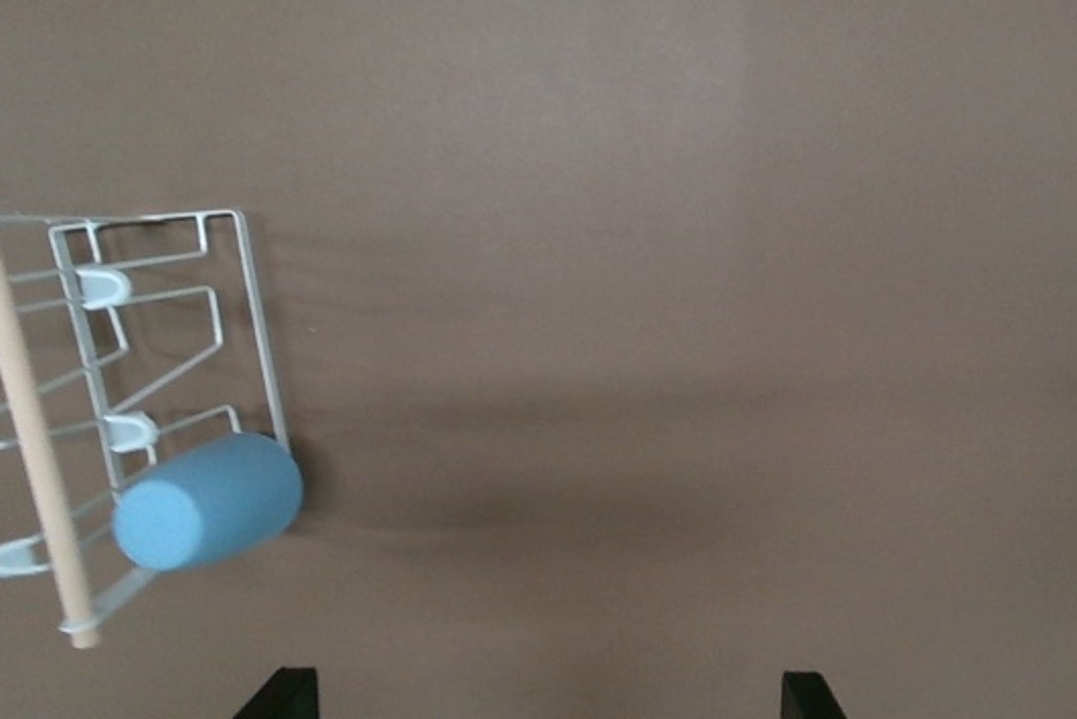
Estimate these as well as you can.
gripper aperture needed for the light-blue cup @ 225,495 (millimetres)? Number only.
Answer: 69
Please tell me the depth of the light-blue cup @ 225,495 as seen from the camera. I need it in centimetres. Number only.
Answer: 48.4
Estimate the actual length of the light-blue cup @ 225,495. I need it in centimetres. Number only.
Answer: 13.2
